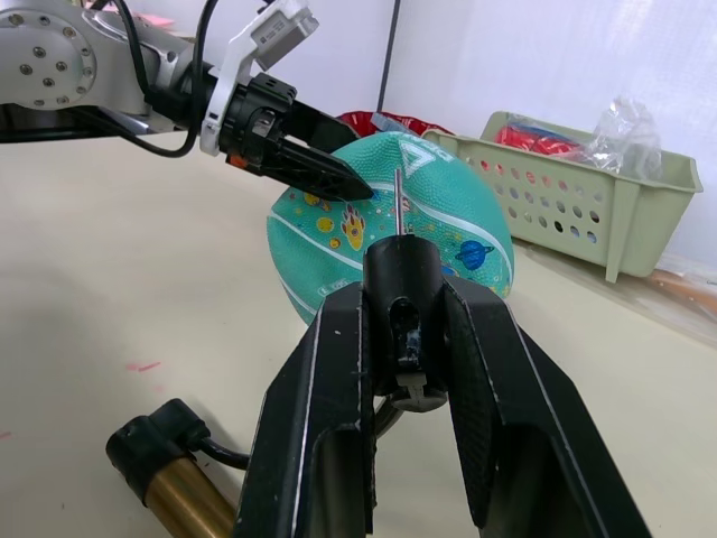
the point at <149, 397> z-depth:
28 centimetres
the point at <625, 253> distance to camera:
46 centimetres
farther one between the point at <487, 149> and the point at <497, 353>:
the point at <487, 149>
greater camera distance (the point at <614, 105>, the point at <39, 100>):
the point at <614, 105>
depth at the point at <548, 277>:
48 centimetres
